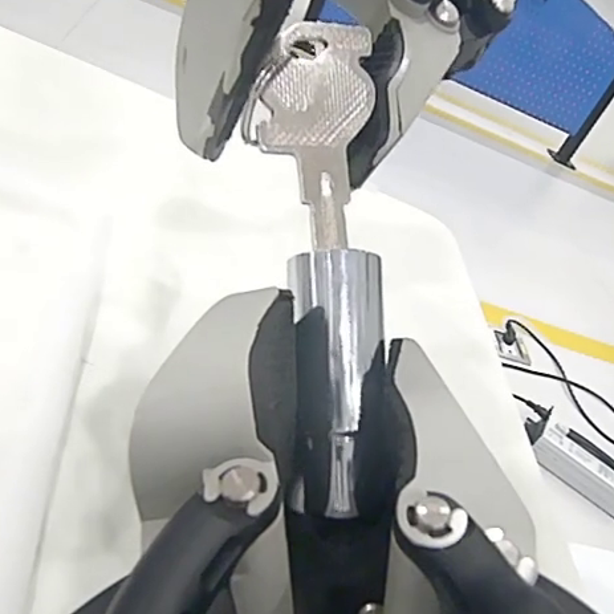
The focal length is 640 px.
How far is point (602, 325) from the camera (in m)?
2.11
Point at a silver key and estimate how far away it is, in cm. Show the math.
Position in the image: (316, 96)
Edge pixels: (245, 119), (350, 140)
Span in the image = sqrt((350 - 245)^2 + (140 - 119)^2) = 107 px
Physical span: about 2.2 cm
Distance from the camera = focal length * physical span / span in the image = 640 * 2.2 / 107 = 13.2 cm
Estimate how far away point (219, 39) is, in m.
0.12
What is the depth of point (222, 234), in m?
0.45
